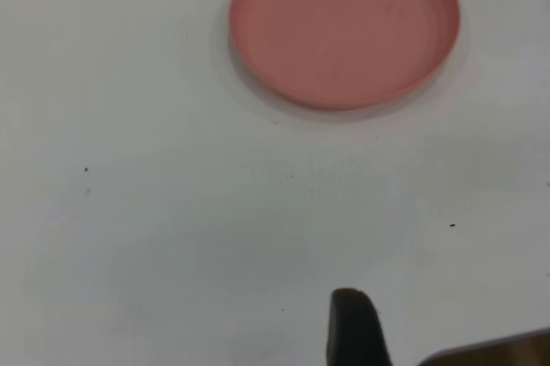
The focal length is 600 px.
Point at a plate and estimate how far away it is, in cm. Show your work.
Pixel: (344, 27)
Edges: (230, 32), (457, 32)
Span in pixels = 457 - 230 = 227 px
Physical span ~ 19.7 cm
Depth = focal length * physical span / span in pixels = 600 * 19.7 / 227 = 52.1 cm
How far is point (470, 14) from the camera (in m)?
0.544
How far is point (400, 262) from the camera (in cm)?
44.4
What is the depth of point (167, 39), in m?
0.557
